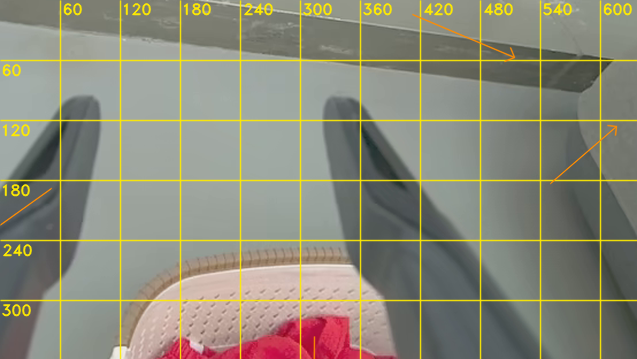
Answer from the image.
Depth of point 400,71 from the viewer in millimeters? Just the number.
765
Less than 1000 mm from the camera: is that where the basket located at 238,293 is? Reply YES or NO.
YES
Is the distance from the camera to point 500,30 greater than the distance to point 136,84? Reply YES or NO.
YES
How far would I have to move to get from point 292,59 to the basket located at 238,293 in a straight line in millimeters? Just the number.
362
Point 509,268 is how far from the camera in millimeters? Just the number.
653
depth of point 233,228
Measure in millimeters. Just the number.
555
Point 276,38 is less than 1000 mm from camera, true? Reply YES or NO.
YES
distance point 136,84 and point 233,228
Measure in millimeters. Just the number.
196
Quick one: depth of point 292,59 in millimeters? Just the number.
705
